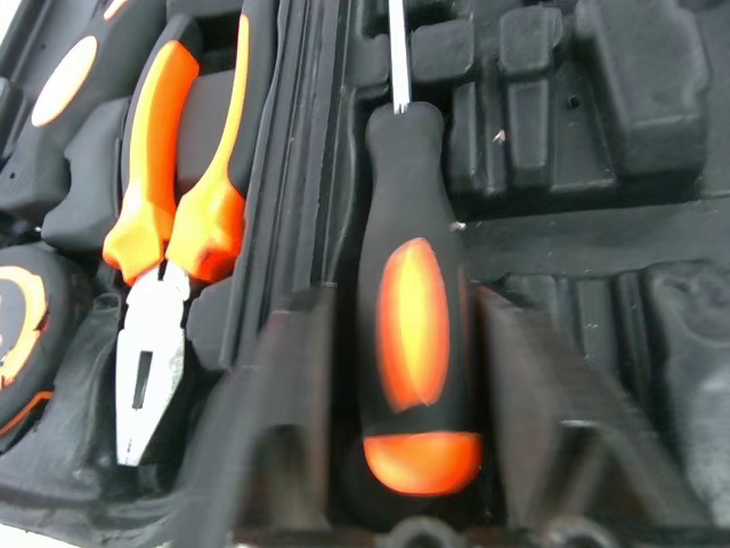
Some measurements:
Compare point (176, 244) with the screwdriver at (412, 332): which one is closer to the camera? the screwdriver at (412, 332)
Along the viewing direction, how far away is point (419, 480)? 7.2 centimetres
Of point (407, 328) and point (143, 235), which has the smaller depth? point (407, 328)
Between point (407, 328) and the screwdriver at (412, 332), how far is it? 0.1 centimetres
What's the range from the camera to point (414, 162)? 9.4 centimetres
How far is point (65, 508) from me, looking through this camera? 10.2 centimetres
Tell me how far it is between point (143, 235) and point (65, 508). 6.9 centimetres
